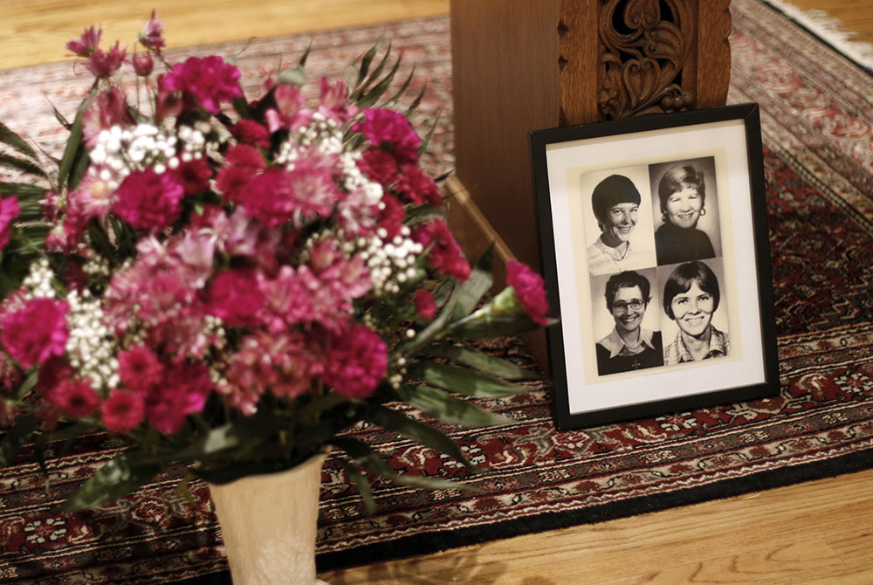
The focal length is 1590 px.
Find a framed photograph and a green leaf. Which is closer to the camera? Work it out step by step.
Framed photograph: at (656, 264), depth ≈ 232.8 cm
Green leaf: at (385, 470), depth ≈ 169.9 cm
Depths: 169.9 < 232.8
Closer to the camera: green leaf
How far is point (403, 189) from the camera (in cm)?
168.6
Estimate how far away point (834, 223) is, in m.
2.863
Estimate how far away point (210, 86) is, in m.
1.632
